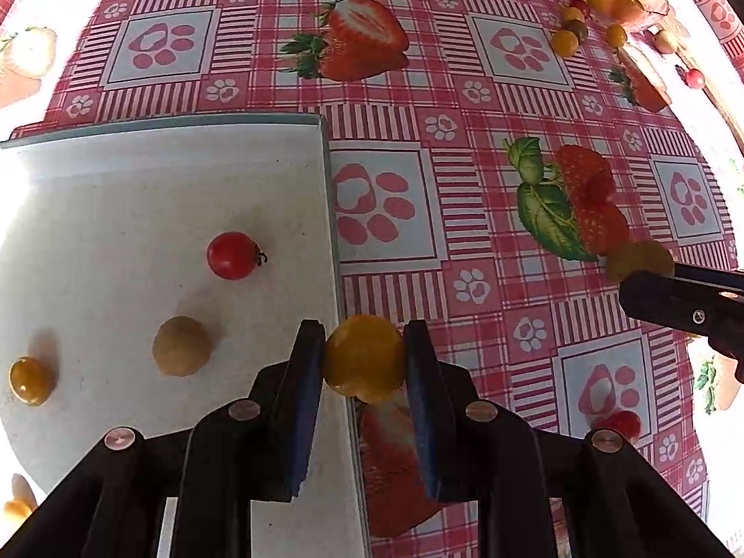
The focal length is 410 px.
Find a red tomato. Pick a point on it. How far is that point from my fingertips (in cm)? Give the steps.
Where the fingertips would meet: at (363, 333), depth ≈ 13.1 cm
Red tomato: at (233, 256), depth ≈ 17.1 cm
Forward = object depth − fingertip depth = 17.1 − 13.1 = 4.0 cm
Right of the fingertips ≈ -5.6 cm
Down from the fingertips ≈ -2.2 cm
Straight-line distance = √(forward² + right² + down²) = √(4.0² + (-5.6)² + (-2.2)²) = 7.2 cm
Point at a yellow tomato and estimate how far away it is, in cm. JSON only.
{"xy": [364, 356], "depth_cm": 10.9}
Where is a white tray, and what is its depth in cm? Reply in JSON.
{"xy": [106, 184], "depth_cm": 19.1}
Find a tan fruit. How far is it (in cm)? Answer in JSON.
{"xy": [181, 346], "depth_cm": 15.2}
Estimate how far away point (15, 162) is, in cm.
17.0
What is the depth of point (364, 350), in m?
0.109
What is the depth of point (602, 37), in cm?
30.1
